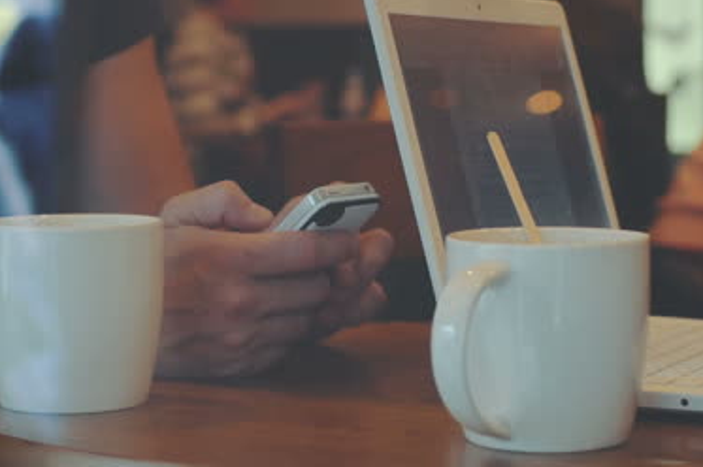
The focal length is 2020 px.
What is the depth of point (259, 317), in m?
1.168
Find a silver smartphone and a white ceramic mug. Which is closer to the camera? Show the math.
Silver smartphone: pixel (332, 208), depth: about 112.7 cm
White ceramic mug: pixel (543, 336), depth: about 95.4 cm
Compare the depths: 95.4 < 112.7
Closer to the camera: white ceramic mug
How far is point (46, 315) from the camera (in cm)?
102.5
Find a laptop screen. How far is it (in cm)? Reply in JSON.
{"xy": [506, 104], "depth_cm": 120.4}
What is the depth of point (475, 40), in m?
1.207
